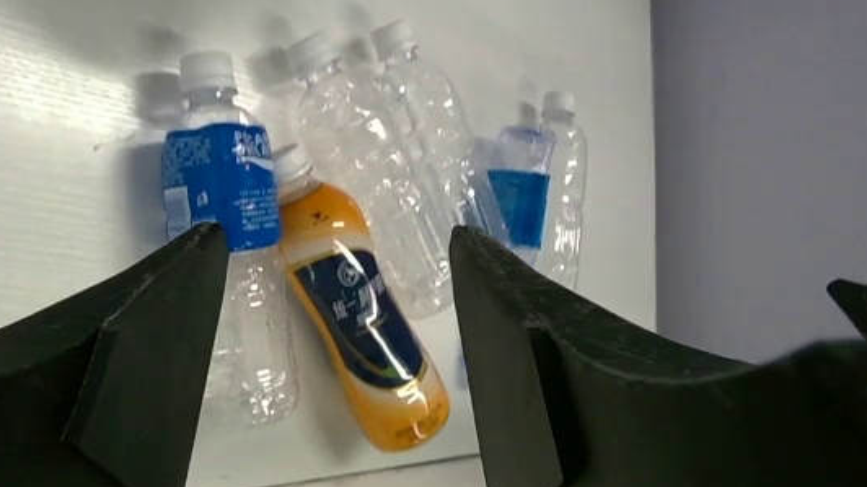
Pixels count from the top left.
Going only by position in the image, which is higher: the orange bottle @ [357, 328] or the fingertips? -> the fingertips
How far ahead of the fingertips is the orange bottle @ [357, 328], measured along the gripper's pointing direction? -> 91 mm
